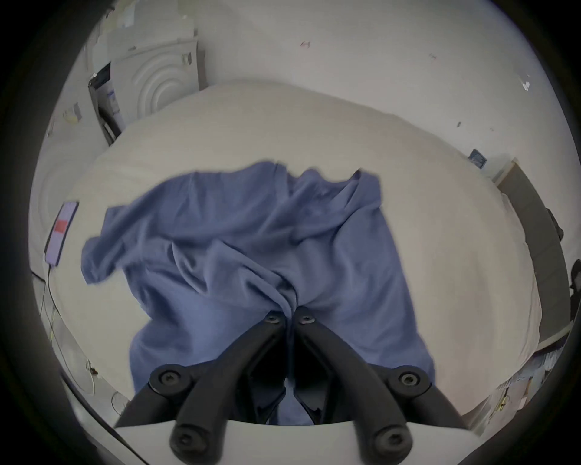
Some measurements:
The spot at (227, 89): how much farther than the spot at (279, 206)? Just about 0.357 meters.
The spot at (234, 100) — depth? About 0.456 meters from the camera.
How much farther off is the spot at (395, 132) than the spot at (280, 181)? Roughly 0.258 meters.
